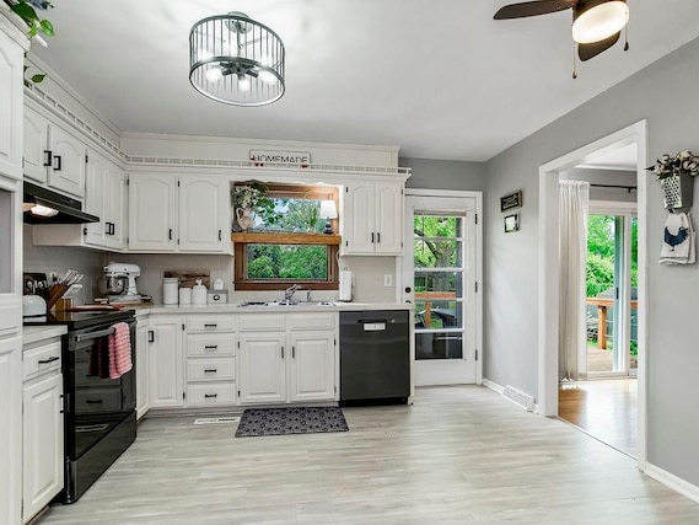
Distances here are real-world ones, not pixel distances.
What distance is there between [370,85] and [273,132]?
123 cm

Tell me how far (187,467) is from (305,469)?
0.77 metres

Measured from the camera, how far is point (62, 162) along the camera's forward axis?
2.44 meters

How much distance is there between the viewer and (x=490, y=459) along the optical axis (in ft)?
8.59

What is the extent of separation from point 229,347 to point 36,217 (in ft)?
5.60

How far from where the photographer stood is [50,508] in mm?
1986

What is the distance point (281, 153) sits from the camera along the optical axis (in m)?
3.84

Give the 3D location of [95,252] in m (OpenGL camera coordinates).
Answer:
(-2.38, 0.09, -3.47)

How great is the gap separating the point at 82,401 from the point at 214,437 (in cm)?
107

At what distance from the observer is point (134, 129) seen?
350cm

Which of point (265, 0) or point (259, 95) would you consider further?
point (259, 95)

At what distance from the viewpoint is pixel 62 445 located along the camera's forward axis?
6.51 ft

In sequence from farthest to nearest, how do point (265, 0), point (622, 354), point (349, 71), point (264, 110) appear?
point (622, 354) > point (264, 110) > point (349, 71) > point (265, 0)

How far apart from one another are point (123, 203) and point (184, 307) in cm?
112

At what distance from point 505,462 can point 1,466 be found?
2.71 m

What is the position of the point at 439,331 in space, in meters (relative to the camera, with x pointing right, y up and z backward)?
(1.01, -0.78, -4.36)

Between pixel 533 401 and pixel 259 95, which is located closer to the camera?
pixel 259 95

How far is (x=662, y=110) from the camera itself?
2.41 m

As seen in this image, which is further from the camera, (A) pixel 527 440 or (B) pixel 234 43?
(A) pixel 527 440

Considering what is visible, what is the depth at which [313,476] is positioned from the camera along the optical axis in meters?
2.35

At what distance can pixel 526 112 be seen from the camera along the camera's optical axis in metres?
3.21

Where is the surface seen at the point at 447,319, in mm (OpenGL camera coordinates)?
(1118, -647, -4394)

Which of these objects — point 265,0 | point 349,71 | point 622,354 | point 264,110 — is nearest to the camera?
point 265,0
